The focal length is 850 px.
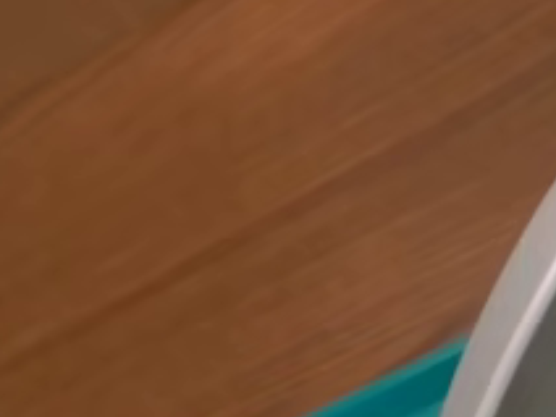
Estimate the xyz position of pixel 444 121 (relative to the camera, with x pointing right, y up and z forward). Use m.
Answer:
(0.079, 0.040, 0.399)

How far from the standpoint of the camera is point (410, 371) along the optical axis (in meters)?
0.34

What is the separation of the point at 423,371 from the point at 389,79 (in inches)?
6.13

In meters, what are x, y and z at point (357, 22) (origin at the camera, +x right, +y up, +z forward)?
(0.043, 0.095, 0.449)

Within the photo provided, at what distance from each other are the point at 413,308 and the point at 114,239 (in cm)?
17.4

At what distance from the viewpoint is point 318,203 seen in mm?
412

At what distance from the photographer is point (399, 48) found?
42.9 centimetres

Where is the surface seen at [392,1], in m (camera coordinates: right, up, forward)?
(0.060, 0.106, 0.445)

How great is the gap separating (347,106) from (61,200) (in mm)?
171

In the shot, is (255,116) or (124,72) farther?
(124,72)

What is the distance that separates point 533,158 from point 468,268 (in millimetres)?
58

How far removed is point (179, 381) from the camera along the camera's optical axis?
0.41 m

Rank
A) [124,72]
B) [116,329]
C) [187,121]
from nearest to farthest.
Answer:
1. [116,329]
2. [187,121]
3. [124,72]

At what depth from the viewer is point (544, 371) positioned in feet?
0.29

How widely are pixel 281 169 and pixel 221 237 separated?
45mm

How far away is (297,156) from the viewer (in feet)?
1.41

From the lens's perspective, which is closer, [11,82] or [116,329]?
[116,329]

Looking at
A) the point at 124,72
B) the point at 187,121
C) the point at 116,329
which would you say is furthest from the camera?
the point at 124,72

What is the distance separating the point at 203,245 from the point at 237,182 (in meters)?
0.04

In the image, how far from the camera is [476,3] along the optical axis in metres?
0.42

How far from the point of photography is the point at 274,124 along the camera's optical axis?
1.463ft

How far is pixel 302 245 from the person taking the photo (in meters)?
0.41
